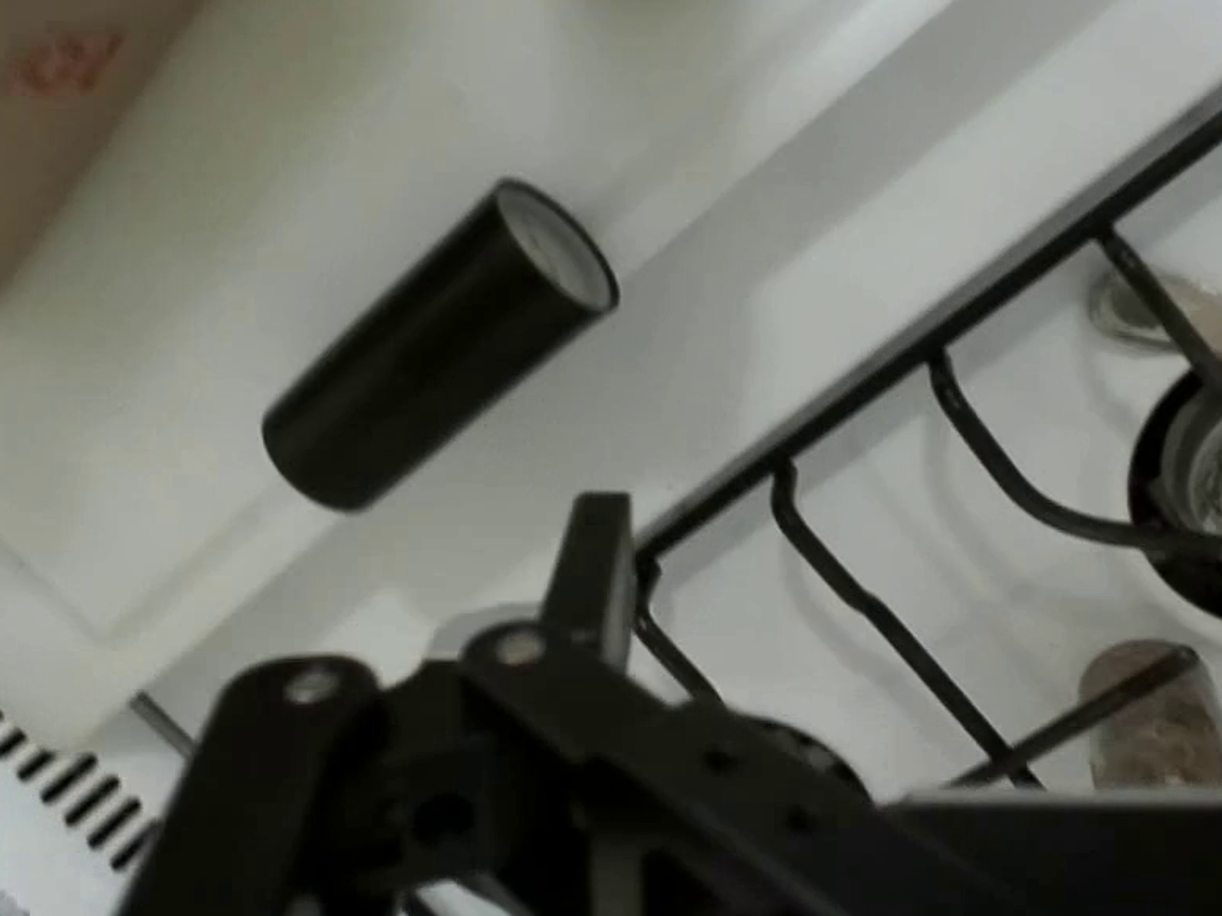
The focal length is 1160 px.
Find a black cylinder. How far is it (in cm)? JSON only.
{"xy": [511, 287], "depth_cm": 26.8}
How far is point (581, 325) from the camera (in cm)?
27.5
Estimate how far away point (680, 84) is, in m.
0.28
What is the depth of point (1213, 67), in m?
0.30
